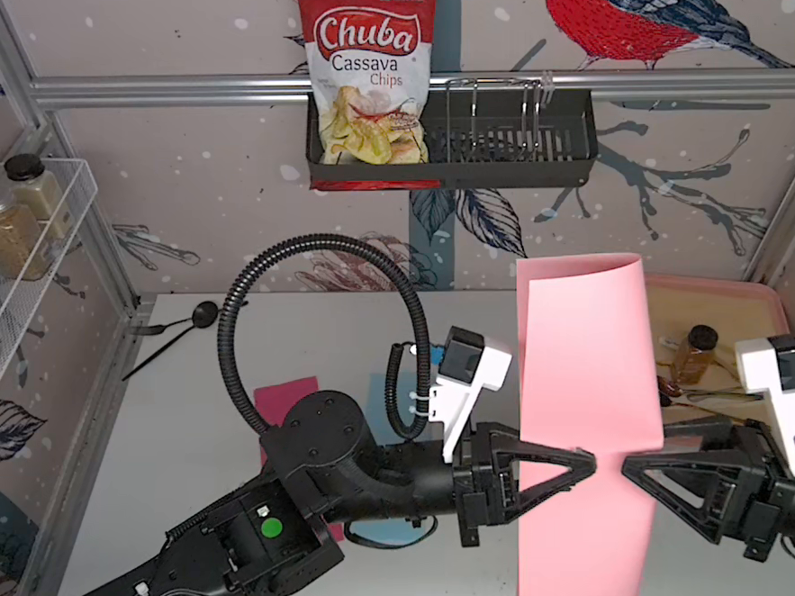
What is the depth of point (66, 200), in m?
0.86
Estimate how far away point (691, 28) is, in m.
0.93
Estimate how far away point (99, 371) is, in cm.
118.3
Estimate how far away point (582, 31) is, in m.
0.93
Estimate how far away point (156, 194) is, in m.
1.13
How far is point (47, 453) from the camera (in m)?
1.02
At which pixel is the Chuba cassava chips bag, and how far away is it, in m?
(367, 47), 0.833 m
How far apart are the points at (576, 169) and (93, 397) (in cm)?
89.3
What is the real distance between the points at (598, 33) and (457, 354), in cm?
69.8
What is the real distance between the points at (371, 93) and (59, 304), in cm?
62.3
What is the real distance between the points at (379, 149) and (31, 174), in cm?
43.7
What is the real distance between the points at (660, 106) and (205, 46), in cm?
68.8
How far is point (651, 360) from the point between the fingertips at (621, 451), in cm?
7.9
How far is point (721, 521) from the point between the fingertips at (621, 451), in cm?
8.2
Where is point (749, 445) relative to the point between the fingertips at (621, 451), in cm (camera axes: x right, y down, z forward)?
7.8, -1.0, -3.5
